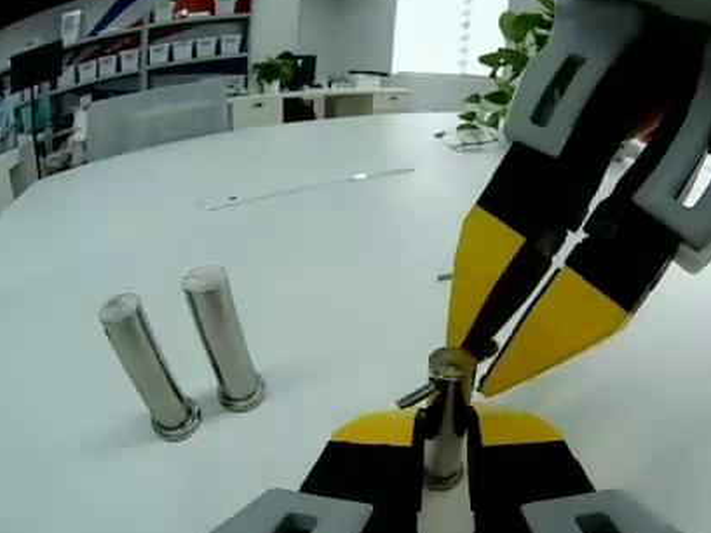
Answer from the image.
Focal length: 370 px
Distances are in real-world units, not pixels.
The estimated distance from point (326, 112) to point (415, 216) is 390.6 centimetres.
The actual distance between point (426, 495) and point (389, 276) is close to 16.2 centimetres.
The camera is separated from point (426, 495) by 11.9 centimetres.
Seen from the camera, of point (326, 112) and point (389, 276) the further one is point (326, 112).
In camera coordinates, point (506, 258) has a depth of 9.2 centimetres.
